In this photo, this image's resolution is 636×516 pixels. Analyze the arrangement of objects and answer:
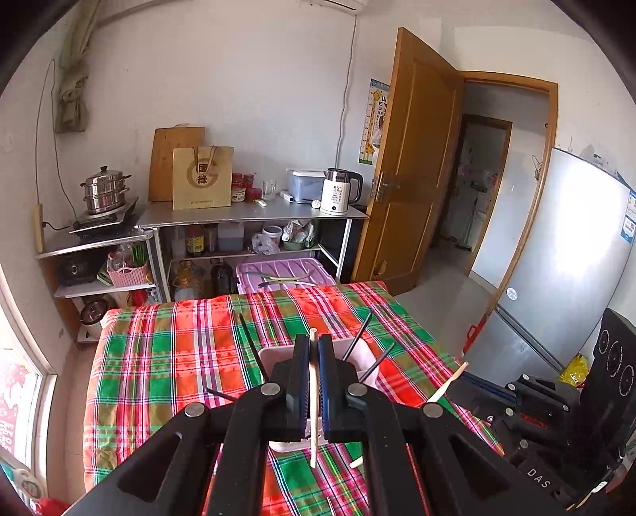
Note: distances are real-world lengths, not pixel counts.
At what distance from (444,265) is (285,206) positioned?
7.611ft

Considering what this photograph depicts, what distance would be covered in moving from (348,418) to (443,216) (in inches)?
141.07

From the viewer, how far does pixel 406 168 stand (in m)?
1.31

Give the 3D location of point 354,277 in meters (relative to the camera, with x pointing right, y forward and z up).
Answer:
(0.256, 1.583, 0.003)

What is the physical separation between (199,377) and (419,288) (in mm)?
2165

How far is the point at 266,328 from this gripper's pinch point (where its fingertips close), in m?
0.40

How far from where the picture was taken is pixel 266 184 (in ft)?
4.50

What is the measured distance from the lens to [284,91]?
1.16 meters

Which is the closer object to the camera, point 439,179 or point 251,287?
point 251,287

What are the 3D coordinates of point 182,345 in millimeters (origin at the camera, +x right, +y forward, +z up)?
(-267, 427, -137)

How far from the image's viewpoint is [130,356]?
0.36 metres

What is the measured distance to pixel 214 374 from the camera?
0.39m

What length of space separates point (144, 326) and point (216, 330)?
17.4cm

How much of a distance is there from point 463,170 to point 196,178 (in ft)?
11.35

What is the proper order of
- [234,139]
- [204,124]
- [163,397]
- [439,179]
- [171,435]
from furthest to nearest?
1. [439,179]
2. [234,139]
3. [204,124]
4. [163,397]
5. [171,435]

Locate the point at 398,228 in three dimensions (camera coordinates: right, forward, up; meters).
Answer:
(0.560, 1.553, 0.334)

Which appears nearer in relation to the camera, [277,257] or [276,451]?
[276,451]

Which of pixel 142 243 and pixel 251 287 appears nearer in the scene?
pixel 142 243

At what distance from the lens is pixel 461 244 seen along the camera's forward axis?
343.3cm

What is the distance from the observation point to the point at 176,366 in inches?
15.02

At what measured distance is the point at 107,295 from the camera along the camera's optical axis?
1056 mm

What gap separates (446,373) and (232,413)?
1.717 ft

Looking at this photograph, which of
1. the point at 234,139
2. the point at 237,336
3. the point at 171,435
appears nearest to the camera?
the point at 171,435

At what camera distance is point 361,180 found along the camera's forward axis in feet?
3.97

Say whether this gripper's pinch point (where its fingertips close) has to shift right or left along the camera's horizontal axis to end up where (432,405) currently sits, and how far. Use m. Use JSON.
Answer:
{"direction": "right", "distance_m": 0.039}

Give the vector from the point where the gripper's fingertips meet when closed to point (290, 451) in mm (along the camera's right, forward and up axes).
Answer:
(-36, 164, -223)

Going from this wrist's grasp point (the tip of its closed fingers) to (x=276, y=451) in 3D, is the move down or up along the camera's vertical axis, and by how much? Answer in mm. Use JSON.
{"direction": "down", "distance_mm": 221}
